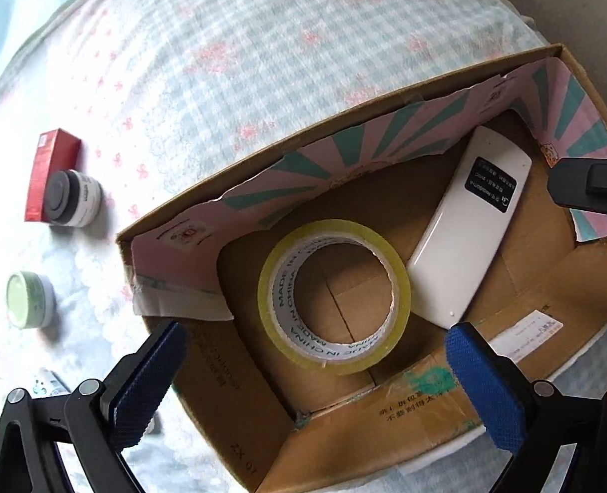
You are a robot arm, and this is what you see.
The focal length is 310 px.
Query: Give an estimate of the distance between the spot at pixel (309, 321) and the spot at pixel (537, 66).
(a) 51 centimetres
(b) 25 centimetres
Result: b
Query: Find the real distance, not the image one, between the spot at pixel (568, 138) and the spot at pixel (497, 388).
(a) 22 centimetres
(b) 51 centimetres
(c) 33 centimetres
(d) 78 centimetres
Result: a
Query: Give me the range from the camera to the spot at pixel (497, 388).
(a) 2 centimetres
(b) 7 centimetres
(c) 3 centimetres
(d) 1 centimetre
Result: b
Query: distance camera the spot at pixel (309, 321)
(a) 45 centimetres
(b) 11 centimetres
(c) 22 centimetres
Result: c
